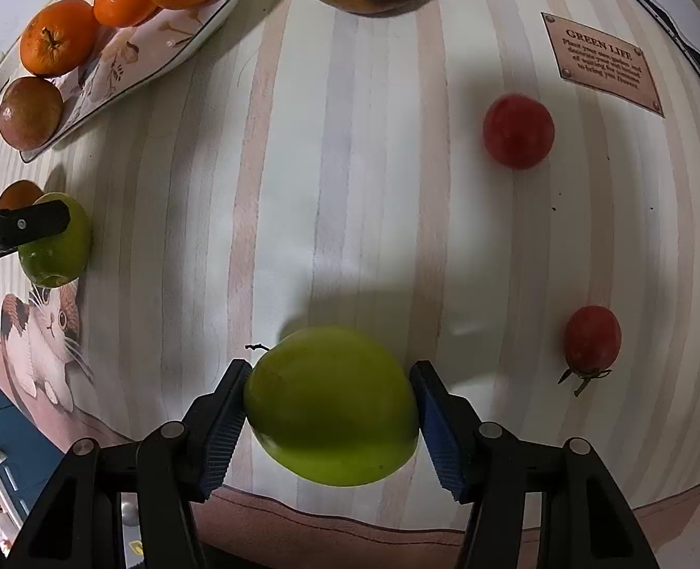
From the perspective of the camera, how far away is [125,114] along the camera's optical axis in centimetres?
15.3

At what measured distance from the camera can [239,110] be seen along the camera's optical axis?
0.136 metres

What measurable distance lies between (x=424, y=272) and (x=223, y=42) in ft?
0.551

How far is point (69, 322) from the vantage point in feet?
0.566

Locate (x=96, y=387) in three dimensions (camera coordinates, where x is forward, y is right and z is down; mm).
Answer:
(169, -178, 74)

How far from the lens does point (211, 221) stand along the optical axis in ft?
0.464

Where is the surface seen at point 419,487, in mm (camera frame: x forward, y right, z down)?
(128, 34, 95)

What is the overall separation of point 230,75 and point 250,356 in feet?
0.477

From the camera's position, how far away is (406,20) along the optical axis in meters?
0.118

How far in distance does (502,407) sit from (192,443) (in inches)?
4.65

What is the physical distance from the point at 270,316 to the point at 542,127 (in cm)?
13.5

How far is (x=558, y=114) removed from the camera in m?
0.108

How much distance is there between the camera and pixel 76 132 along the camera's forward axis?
0.165m

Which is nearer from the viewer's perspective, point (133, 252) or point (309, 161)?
point (309, 161)

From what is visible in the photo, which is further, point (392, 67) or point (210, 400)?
point (392, 67)

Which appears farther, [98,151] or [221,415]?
[98,151]

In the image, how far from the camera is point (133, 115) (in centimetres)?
15.2
